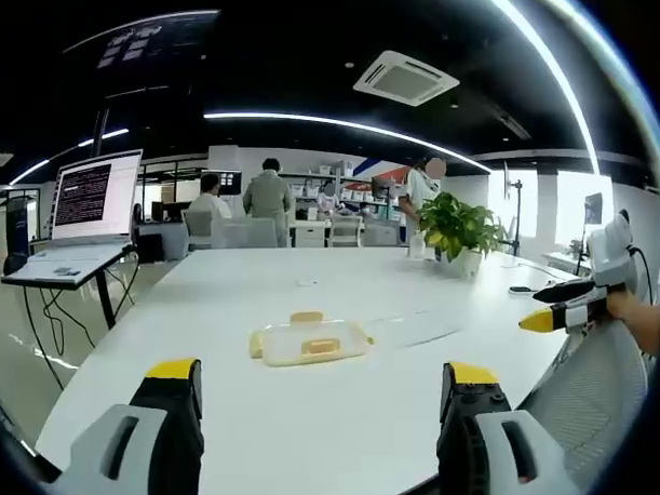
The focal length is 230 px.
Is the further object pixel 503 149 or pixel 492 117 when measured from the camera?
pixel 503 149

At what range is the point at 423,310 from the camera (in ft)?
1.671

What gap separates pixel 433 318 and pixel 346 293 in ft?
0.809

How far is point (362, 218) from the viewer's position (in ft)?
11.143

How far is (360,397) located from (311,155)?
6.311 meters

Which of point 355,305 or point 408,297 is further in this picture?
point 408,297

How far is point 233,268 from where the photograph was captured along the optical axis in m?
0.797

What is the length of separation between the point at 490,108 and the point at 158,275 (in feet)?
20.445

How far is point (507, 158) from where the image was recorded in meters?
4.081

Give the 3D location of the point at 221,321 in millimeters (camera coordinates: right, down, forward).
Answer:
(-216, 147, 405)

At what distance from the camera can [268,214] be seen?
2.559 m

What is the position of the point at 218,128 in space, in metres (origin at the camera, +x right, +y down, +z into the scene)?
(-2.587, -2.860, 4.411)

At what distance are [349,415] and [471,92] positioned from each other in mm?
3819

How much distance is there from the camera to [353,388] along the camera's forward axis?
0.848ft

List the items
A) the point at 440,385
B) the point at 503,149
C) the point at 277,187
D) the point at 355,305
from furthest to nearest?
the point at 503,149 → the point at 277,187 → the point at 355,305 → the point at 440,385

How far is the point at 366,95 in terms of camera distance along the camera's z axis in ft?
10.101

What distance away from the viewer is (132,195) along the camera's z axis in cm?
40.2

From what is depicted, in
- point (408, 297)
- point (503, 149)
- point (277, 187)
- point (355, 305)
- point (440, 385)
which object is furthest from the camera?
point (503, 149)

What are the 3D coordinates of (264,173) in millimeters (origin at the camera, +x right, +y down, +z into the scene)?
(-780, -890, 2558)

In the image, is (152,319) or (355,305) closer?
(152,319)

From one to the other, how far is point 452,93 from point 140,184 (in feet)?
23.207

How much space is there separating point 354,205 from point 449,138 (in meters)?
2.961

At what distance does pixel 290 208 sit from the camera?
2.707 m
